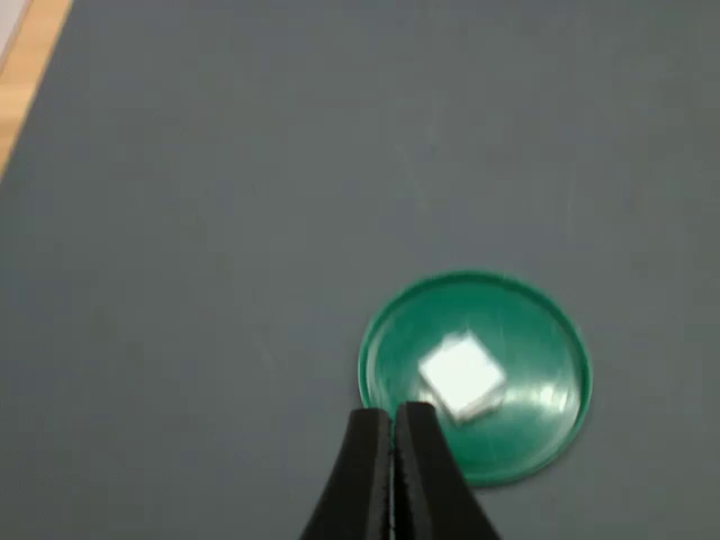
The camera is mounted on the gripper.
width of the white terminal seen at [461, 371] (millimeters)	27
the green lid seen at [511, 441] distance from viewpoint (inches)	9.6
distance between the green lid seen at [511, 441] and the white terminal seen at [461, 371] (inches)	1.2
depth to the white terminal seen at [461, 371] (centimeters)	25.7
